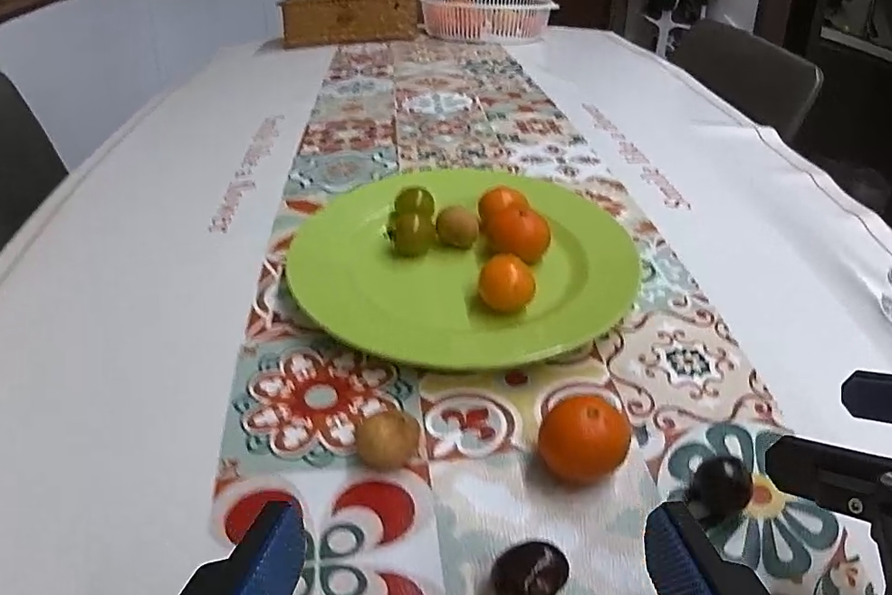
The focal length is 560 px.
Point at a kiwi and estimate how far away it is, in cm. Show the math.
Pixel: (388, 439)
Opposite edges: (357, 456), (420, 427)
Span in pixels = sqrt((420 - 357)**2 + (456 - 427)**2) = 69 px
Real span ~ 3.0 cm
Distance from the camera = focal length * real span / span in pixels = 560 * 3.0 / 69 = 24.3 cm
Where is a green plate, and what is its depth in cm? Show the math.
Pixel: (391, 310)
Opposite edges: (284, 270), (641, 270)
Span in pixels = 641 - 284 = 357 px
Real span ~ 21.4 cm
Distance from the camera = focal length * real span / span in pixels = 560 * 21.4 / 357 = 33.6 cm
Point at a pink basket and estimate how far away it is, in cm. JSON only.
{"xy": [488, 15], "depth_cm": 85.9}
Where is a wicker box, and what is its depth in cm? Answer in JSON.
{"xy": [350, 15], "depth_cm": 85.9}
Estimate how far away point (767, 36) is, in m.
1.51
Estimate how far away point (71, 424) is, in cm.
24.9
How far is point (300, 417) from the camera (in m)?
0.26
